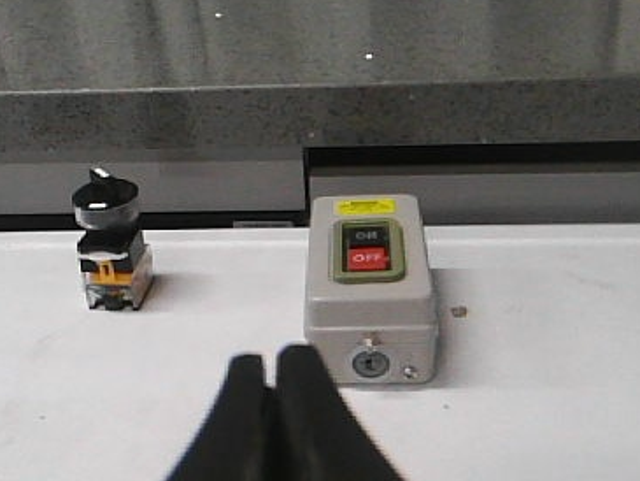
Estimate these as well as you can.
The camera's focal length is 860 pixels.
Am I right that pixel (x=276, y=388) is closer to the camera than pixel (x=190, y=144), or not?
Yes.

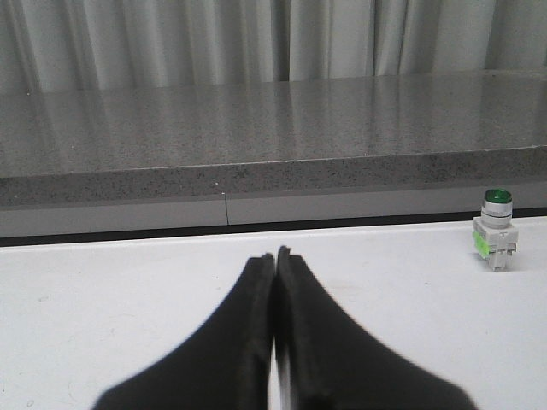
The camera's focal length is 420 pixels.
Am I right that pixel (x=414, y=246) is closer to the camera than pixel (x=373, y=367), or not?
No.

